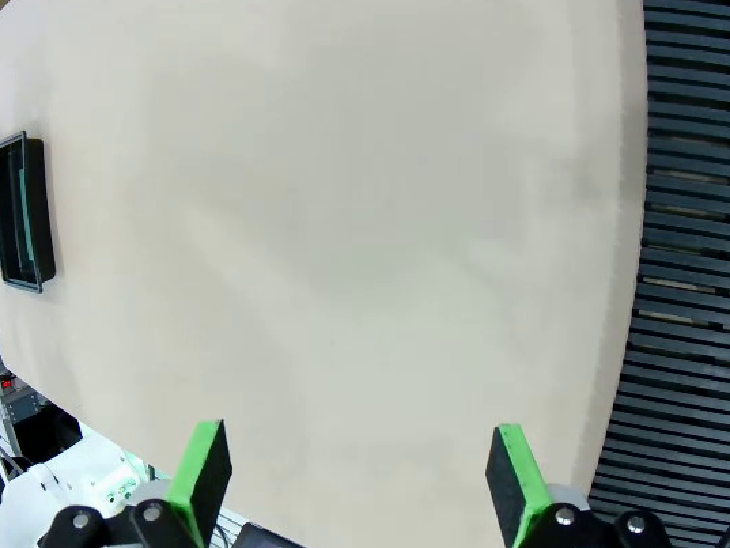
<question>Distance from camera to the spot at <438, 181> minus distance to the long black ribbed slotted rack near <713, 231>: what is it? In m, please.</question>
<answer>approx. 0.080 m</answer>
<question>Distance from camera to the spot at <133, 182> minus distance to the spot at <454, 339>: what is it? In m, please.</question>
<answer>approx. 0.114 m</answer>
<question>Distance from camera to the spot at <359, 230> minus distance to the spot at <630, 76>: what is it? In m, please.</question>
<answer>approx. 0.091 m</answer>
<question>Distance from camera to the spot at <33, 90> minus distance to the spot at <363, 101>: what is it? In m, please.</question>
<answer>approx. 0.193 m</answer>
<question>Find the distance between the long black ribbed slotted rack near <713, 231> and the trays near <11, 210>. In m, please.</question>
<answer>approx. 0.705 m</answer>
<question>The trays near <11, 210> — depth? In m, please.</question>
<answer>approx. 0.515 m</answer>
